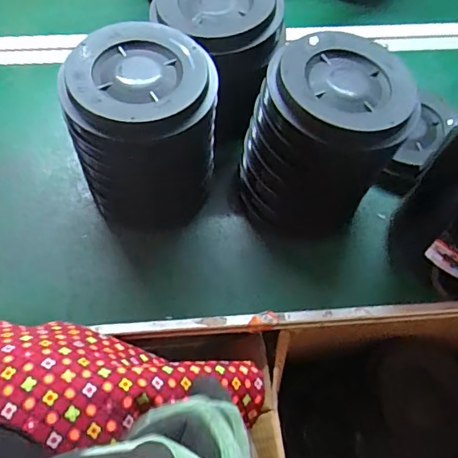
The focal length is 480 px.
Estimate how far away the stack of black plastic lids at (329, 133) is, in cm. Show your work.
Opposite edges: (329, 31), (329, 233)
Actual size ≈ 18.2 cm
Size in the image = 233 - 31 = 202 px
Depth = focal length × actual size / size in the image = 480 × 18.2 / 202 = 43.2 cm
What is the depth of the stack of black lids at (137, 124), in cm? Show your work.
Opposite edges: (140, 21), (140, 227)
Actual size ≈ 18.6 cm
Size in the image = 227 - 21 = 206 px
Depth = focal length × actual size / size in the image = 480 × 18.6 / 206 = 43.3 cm
